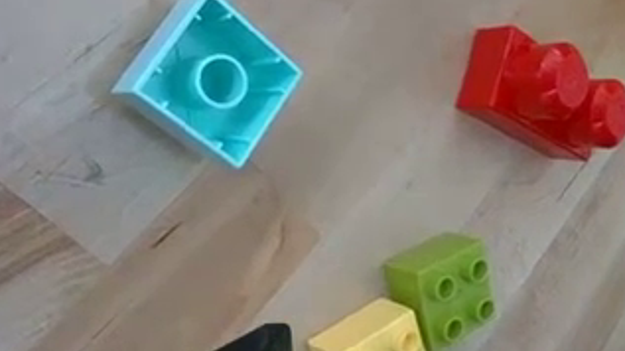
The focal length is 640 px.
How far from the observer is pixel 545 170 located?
0.865 feet

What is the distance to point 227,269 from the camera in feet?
0.647

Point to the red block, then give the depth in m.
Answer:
(543, 91), 0.211 m

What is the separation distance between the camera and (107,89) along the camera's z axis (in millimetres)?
178

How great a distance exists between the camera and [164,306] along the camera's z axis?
7.45 inches

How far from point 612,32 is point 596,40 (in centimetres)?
1.2

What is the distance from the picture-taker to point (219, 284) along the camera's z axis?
19.6cm

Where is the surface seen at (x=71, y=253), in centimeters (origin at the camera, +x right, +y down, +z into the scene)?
(-6.0, 2.0, 17.7)

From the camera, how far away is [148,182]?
0.606 feet

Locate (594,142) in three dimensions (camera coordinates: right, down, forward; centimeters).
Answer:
(10.7, -1.3, 23.0)

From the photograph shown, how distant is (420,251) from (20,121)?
0.415 feet

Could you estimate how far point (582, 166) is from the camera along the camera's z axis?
0.904 ft

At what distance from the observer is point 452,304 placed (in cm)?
21.6

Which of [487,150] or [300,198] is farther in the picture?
[487,150]

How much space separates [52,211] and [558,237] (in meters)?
0.200

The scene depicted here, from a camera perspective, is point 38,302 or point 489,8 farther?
point 489,8

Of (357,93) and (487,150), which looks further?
(487,150)

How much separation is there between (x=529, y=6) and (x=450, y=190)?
0.082 metres
